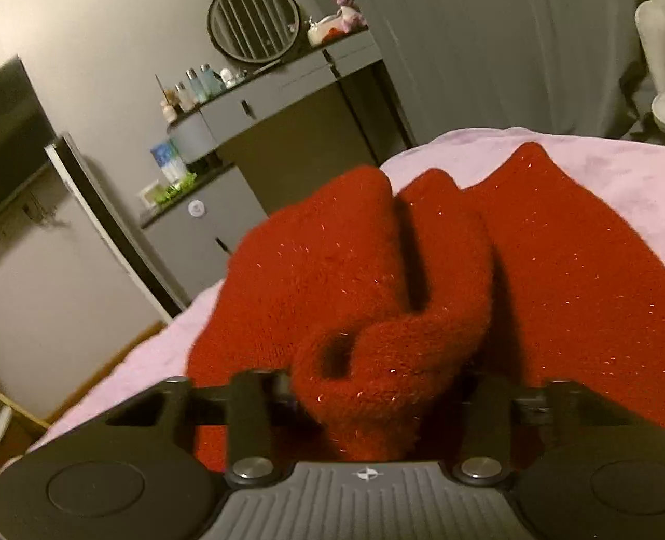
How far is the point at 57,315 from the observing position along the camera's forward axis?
1.464 m

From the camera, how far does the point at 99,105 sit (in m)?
1.275

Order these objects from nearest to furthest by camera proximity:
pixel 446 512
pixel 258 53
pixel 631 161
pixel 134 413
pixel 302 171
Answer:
pixel 446 512 → pixel 134 413 → pixel 631 161 → pixel 258 53 → pixel 302 171

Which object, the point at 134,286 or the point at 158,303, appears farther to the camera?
the point at 134,286

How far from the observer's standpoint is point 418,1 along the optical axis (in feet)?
3.525

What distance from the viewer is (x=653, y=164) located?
0.252m

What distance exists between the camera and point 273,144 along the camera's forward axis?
1678mm

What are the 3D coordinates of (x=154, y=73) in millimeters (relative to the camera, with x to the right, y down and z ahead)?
(-756, -802, 1336)

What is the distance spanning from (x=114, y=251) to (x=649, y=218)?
1509 millimetres

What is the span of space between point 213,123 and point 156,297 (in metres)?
0.689

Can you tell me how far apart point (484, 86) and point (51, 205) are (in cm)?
178.3

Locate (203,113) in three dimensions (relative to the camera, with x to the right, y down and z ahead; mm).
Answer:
(-447, -524, 1188)

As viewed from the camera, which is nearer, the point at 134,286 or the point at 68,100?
the point at 68,100

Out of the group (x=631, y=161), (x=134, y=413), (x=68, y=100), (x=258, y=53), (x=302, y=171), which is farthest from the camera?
(x=302, y=171)

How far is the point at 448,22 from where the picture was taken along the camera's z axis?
1.050m

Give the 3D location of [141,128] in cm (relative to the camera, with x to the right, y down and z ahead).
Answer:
(-79.6, -57.2, 138.1)

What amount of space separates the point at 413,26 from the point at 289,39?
630 mm

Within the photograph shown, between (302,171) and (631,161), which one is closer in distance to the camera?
(631,161)

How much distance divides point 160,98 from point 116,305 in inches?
36.55

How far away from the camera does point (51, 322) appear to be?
1.454 meters

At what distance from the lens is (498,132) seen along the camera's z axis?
18.89 inches

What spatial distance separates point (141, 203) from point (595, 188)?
1.578m

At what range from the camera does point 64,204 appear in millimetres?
1379
